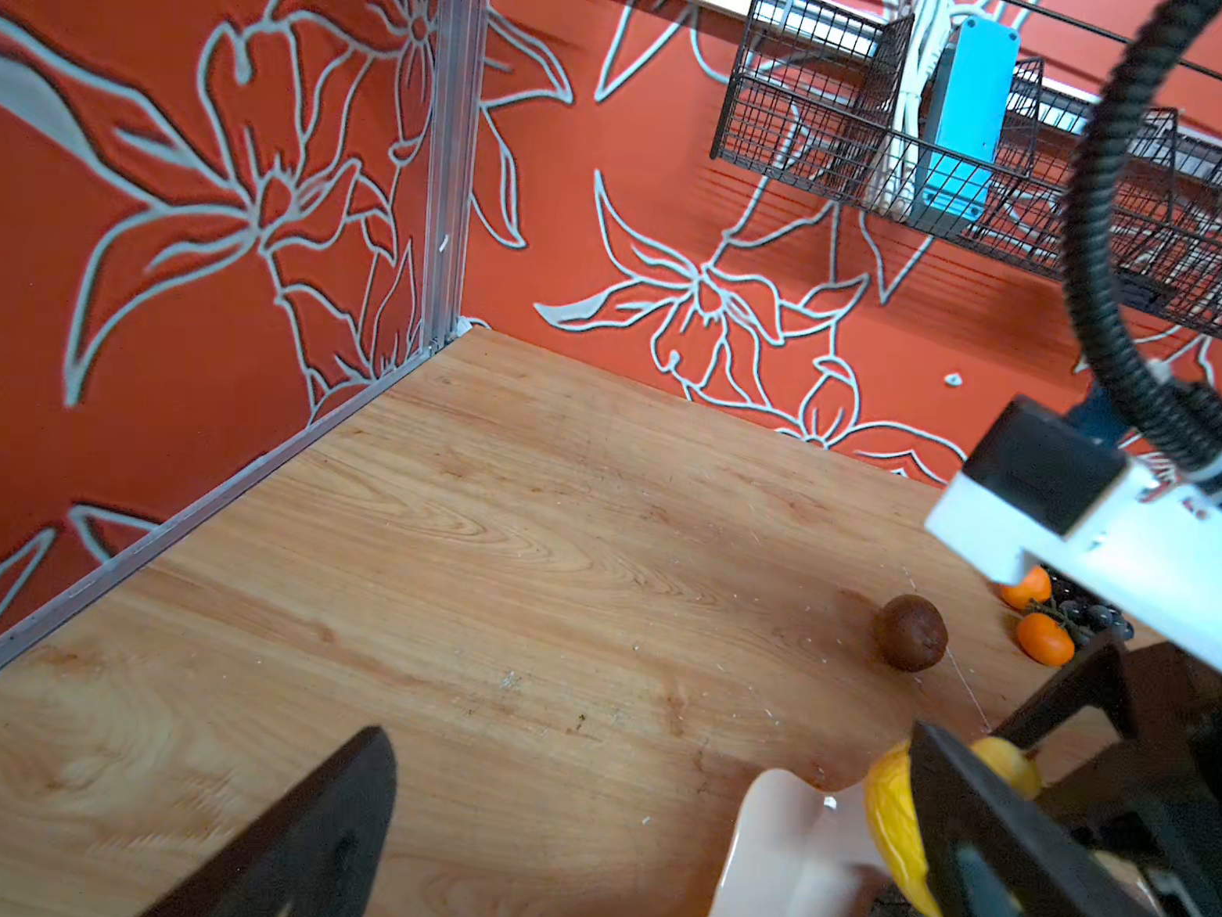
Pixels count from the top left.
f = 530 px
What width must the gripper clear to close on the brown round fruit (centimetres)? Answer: 5.1 centimetres
